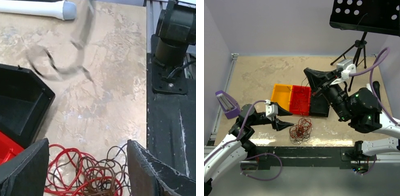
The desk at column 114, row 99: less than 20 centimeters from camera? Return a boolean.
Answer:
false
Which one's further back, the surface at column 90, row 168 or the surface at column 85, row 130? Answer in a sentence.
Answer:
It's the surface at column 85, row 130.
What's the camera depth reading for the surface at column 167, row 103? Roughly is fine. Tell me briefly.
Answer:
Looks like 45 centimeters.
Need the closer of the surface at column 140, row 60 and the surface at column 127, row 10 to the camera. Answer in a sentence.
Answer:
The surface at column 140, row 60 is nearer.
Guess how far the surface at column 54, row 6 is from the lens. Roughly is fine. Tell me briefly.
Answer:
Somewhere near 62 centimeters.
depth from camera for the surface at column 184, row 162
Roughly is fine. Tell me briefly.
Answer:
Somewhere near 37 centimeters.
